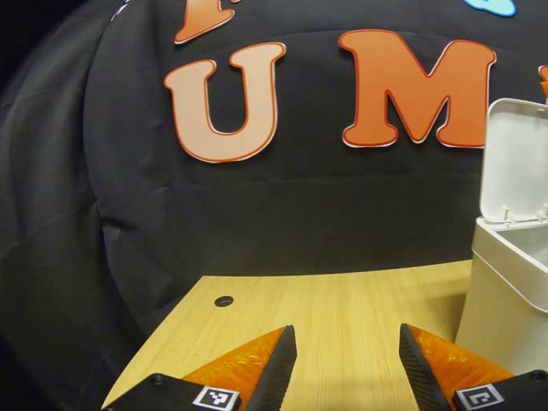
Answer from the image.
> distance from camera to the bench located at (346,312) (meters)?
That's 0.508 m.
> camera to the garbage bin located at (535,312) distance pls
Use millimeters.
The garbage bin located at (535,312) sits about 121 mm away.
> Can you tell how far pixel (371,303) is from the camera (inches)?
Roughly 20.5 in from the viewpoint.
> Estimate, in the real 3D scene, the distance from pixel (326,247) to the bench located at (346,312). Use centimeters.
About 19.8 cm, straight-line.
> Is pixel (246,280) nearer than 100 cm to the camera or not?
yes
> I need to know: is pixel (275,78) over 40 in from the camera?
no
